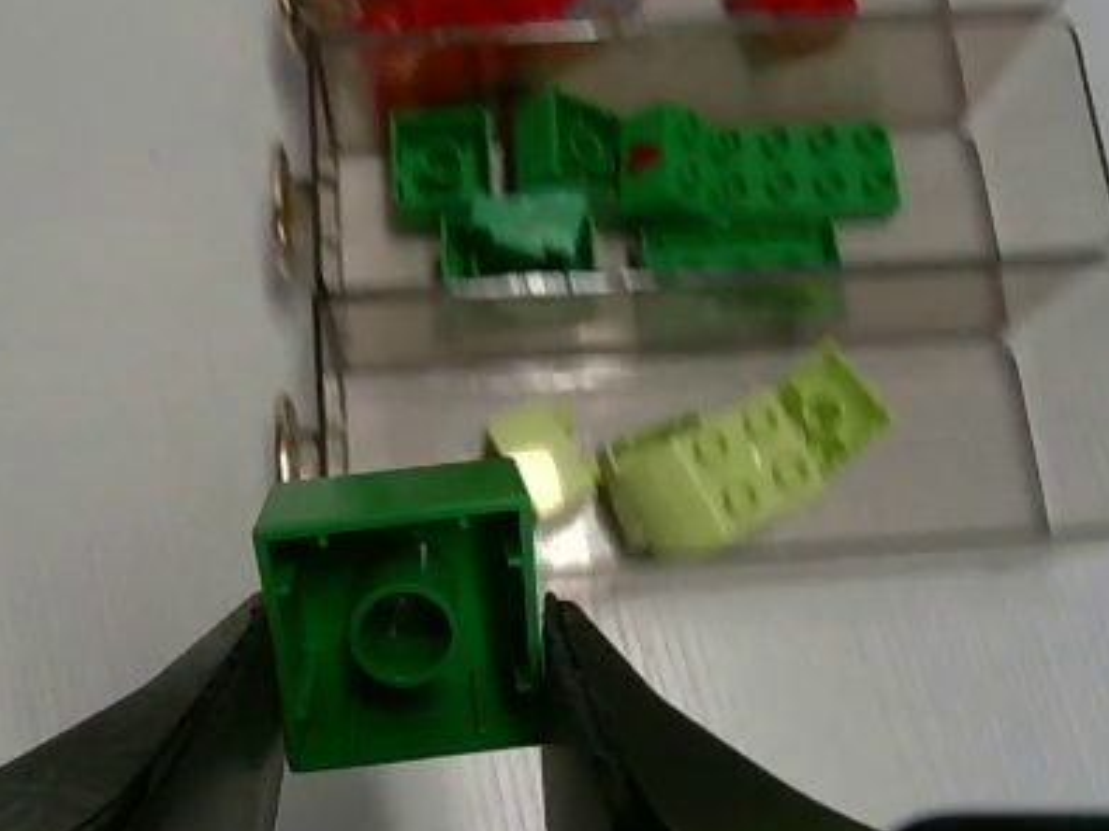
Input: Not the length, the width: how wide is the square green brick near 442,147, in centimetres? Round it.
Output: 3 centimetres
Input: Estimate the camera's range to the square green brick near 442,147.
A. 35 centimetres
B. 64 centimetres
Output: A
